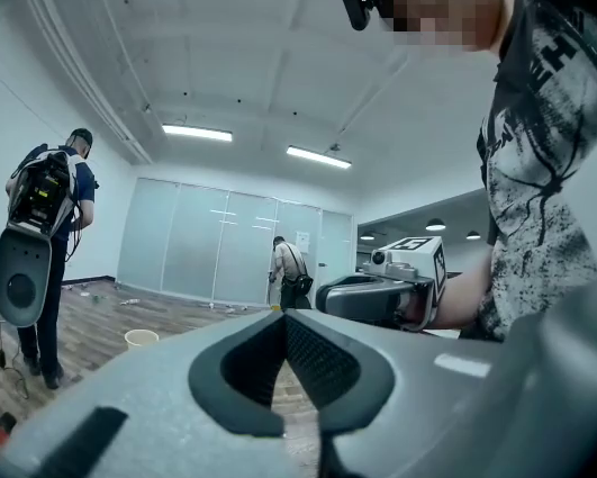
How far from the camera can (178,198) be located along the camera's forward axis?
302.9 centimetres

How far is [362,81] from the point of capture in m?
2.06

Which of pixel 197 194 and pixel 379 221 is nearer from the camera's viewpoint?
pixel 197 194

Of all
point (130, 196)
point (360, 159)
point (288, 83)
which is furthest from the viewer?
point (360, 159)

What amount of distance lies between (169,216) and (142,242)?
32.04 inches

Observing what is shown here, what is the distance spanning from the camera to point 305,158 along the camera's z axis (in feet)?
13.42

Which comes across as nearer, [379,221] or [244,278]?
[244,278]

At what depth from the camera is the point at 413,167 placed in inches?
124.97

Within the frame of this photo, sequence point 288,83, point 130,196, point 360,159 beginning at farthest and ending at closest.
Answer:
point 360,159
point 130,196
point 288,83

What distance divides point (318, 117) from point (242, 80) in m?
1.58

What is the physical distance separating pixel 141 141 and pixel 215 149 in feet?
5.62

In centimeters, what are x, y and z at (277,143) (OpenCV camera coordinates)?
(-45.7, -219.4, 352.3)

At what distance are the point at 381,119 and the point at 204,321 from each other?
15.483 feet

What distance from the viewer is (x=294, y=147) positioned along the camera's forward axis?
8.441 ft

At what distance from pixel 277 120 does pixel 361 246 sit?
16.888 feet

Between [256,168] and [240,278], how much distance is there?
99.47 inches

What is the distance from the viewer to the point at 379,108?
252.8 centimetres

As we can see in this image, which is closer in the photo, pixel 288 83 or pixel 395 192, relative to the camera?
pixel 288 83

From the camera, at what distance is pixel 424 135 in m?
2.75

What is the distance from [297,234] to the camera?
3827mm

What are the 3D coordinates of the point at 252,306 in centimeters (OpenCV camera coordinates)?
(-92.7, 140.6, 329.8)

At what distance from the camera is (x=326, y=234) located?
13.378 feet

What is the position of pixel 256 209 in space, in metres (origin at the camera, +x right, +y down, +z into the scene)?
(-0.904, -0.641, 3.588)
